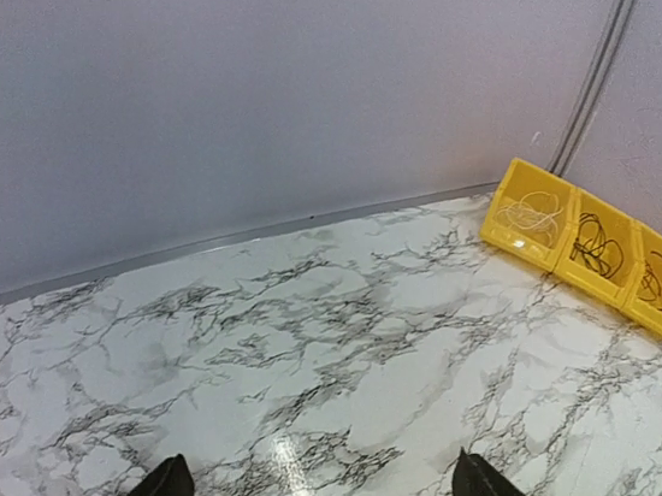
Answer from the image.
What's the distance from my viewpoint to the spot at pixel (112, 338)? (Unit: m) About 0.405 m
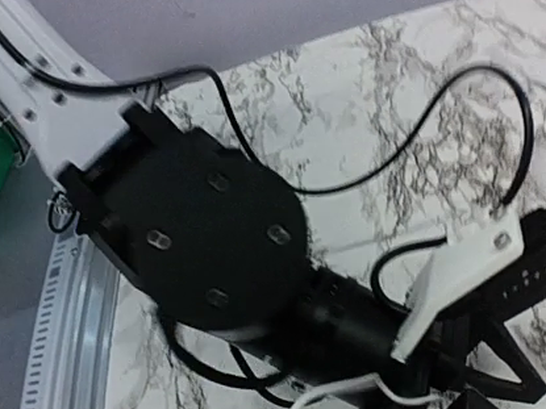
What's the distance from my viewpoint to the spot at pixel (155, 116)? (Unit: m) About 0.223 m
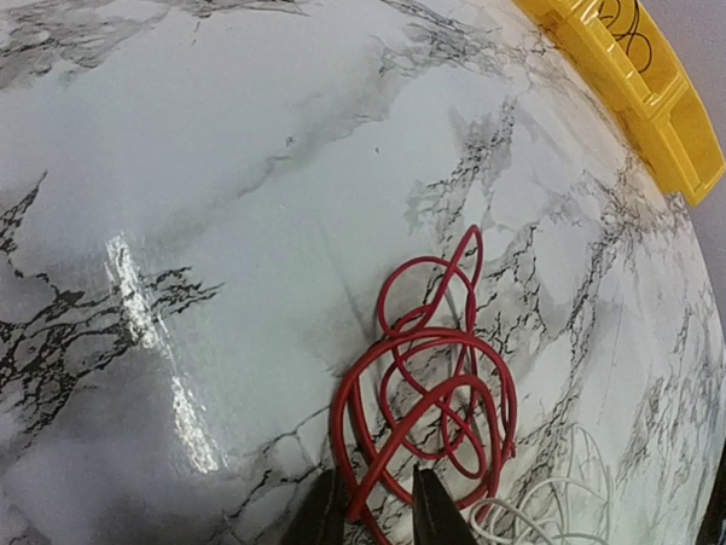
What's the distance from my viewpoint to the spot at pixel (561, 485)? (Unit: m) About 0.153 m
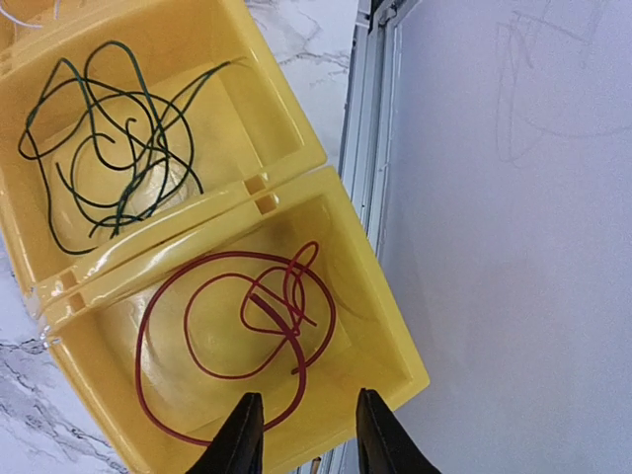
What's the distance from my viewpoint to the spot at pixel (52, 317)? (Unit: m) About 0.112 m
